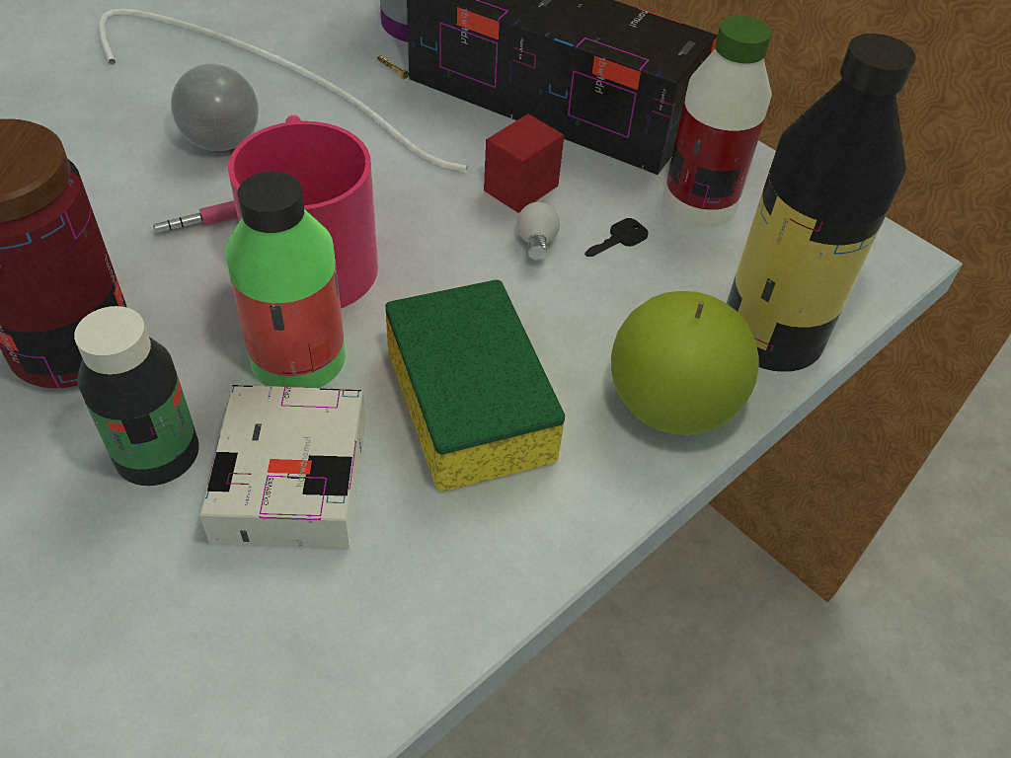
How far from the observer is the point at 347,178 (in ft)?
1.914

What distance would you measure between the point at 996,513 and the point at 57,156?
4.862 ft

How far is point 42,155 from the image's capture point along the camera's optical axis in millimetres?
450

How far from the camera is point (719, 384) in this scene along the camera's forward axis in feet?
1.586

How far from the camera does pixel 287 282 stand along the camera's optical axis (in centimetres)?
47.3

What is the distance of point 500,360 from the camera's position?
1.663ft

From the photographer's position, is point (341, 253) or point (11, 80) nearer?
point (341, 253)

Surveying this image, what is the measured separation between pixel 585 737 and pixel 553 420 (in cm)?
90.1

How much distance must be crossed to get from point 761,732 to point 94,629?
41.24 inches

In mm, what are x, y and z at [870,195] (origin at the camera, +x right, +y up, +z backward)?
(175, 88, -466)

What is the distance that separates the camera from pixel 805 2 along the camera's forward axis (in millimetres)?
939

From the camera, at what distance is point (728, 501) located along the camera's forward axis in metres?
1.461

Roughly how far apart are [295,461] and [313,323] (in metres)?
0.074

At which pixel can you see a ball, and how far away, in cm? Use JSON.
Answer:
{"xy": [214, 107], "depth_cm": 62.6}

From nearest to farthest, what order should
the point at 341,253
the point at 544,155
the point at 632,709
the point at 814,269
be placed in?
1. the point at 814,269
2. the point at 341,253
3. the point at 544,155
4. the point at 632,709

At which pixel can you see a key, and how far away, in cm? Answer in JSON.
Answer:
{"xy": [622, 236], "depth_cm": 62.9}

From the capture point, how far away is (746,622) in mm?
1379

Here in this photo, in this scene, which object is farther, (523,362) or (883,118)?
(523,362)

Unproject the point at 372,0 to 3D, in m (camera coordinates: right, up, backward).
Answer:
(-0.110, 0.314, -0.804)
